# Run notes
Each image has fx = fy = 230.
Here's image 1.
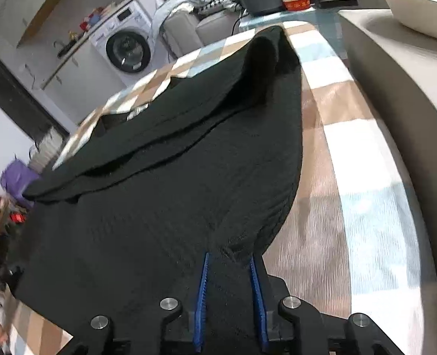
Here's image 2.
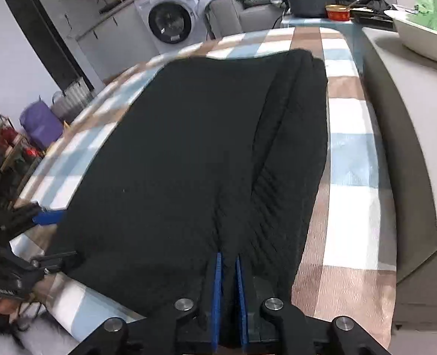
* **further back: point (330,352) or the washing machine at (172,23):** washing machine at (172,23)
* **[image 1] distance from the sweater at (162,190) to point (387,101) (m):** 0.22
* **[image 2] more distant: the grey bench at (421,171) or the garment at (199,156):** garment
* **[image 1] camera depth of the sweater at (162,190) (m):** 0.20
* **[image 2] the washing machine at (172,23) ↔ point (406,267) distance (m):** 2.59
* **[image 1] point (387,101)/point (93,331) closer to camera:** point (93,331)
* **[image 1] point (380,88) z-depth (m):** 0.16
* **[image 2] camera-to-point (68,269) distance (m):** 0.19
